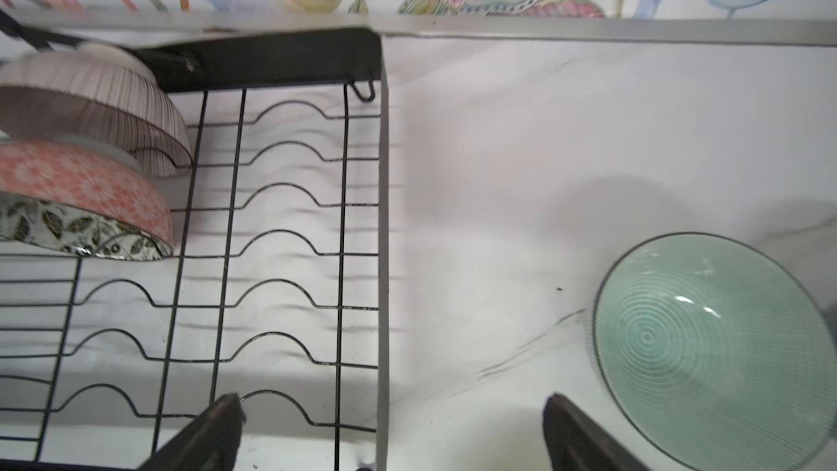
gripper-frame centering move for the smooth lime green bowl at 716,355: Right by 0.201 m, down by 0.058 m
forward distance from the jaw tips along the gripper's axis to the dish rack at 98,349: 0.125 m
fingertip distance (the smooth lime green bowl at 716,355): 0.222 m
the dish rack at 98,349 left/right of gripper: Left
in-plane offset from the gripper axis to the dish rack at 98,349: Left by 0.228 m, down by 0.099 m
